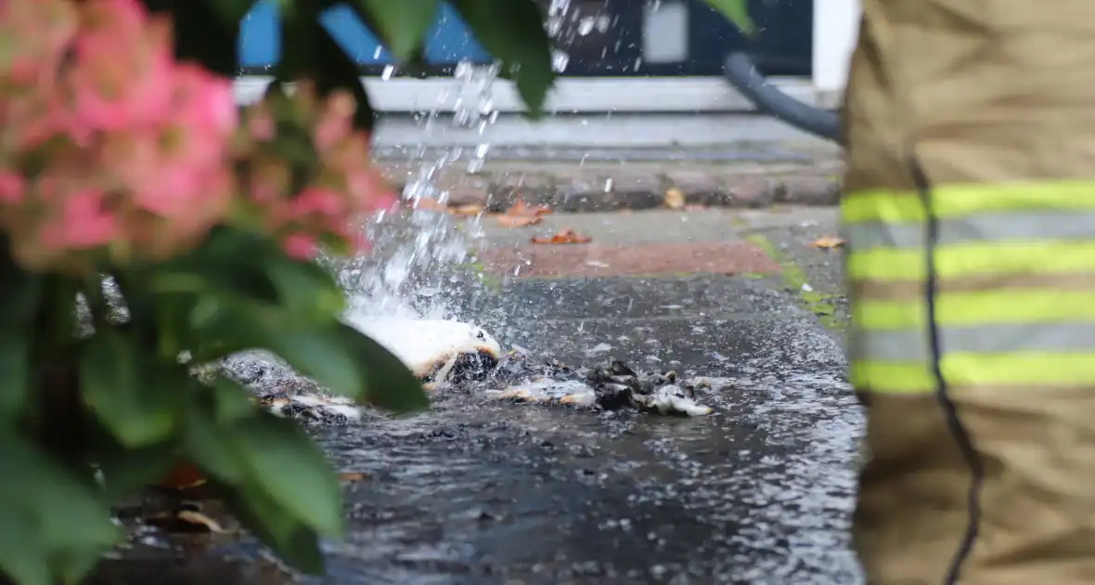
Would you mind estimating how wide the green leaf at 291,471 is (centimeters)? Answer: About 5 centimetres
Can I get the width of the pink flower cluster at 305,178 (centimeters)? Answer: About 12 centimetres
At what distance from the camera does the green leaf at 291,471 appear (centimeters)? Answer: About 131 centimetres
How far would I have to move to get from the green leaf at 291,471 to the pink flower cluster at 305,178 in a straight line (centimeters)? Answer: About 20 centimetres
